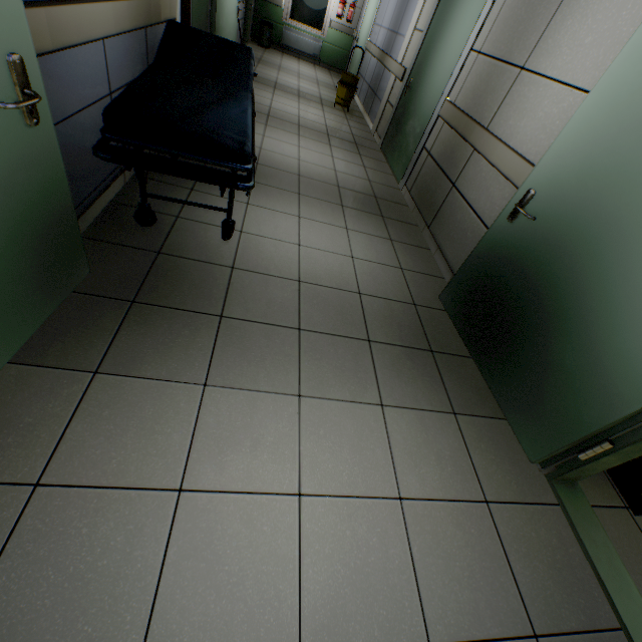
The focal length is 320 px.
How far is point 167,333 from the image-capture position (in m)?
1.80

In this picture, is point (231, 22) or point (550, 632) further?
point (231, 22)

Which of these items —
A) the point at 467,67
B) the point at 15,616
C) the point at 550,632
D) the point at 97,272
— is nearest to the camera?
the point at 15,616

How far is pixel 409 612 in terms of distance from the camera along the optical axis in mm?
1257

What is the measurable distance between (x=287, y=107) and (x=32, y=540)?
656 centimetres

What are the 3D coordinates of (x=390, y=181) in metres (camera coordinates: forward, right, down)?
(4.70, 1.02, -2.05)

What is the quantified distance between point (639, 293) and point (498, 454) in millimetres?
1095

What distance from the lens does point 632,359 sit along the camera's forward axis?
148cm

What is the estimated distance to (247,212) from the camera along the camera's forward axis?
2.93 metres

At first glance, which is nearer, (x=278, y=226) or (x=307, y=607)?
(x=307, y=607)

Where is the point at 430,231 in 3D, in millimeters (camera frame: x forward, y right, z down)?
(3615, 1237, -1011)

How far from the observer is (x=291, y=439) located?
1592 millimetres

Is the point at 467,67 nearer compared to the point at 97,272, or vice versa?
the point at 97,272

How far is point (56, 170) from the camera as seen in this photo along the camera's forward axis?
4.70 ft

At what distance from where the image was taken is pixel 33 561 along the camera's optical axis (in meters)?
1.05

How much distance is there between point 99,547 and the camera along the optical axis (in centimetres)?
112

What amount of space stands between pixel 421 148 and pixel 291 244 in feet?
8.43

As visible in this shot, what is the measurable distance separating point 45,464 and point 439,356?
7.38 feet

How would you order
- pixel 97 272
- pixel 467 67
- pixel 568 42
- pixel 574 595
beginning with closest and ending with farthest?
1. pixel 574 595
2. pixel 97 272
3. pixel 568 42
4. pixel 467 67

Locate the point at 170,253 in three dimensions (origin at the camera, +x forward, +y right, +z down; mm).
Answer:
(2256, -1061, -476)

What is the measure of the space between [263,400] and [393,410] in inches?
30.3

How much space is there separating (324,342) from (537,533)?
151 cm

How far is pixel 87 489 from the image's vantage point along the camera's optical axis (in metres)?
1.22
